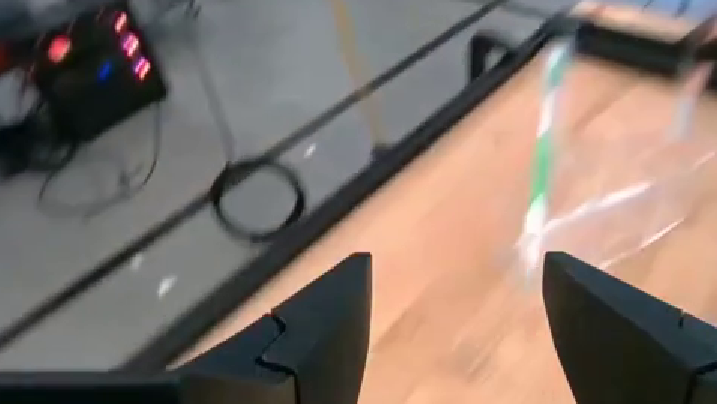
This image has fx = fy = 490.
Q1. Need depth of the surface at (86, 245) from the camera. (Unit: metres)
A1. Its depth is about 1.747 m.

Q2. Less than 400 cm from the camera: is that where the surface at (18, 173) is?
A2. Yes.

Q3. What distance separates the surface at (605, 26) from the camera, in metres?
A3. The depth is 0.640 m.

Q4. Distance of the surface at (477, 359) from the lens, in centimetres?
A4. Around 35.7 cm.

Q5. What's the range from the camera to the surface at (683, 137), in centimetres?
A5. The surface at (683, 137) sits about 48.5 cm away.

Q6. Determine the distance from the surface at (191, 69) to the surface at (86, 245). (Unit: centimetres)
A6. Roughly 113.9 cm in a straight line.

